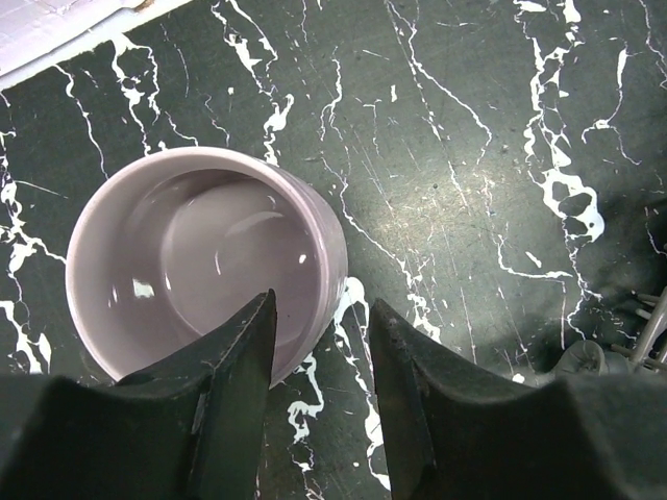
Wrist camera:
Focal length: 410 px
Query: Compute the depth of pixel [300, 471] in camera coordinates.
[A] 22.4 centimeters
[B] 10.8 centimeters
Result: [A] 22.4 centimeters
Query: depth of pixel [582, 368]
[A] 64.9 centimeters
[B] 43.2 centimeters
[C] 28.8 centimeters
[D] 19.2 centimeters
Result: [D] 19.2 centimeters
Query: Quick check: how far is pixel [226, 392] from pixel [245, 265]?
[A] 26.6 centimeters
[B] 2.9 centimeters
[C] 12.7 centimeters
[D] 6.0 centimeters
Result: [C] 12.7 centimeters
